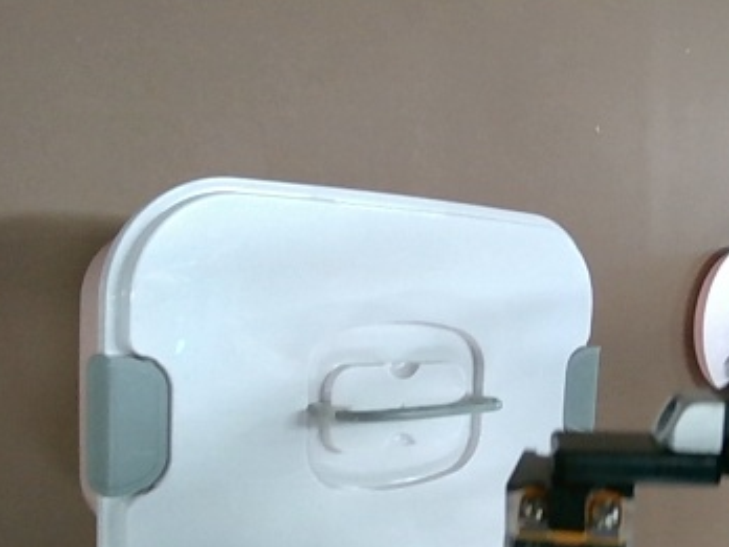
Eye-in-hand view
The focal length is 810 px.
Point to the white box, then give the depth in centimeters.
=> [271, 348], 42.4 cm
From the spot at pixel [518, 40], how far is the spot at pixel [262, 124]? (in centimeters) Digits only.
=> 25.7
What is the depth value of the spot at pixel [635, 86]? (in centimeters) Digits only.
=> 79.8
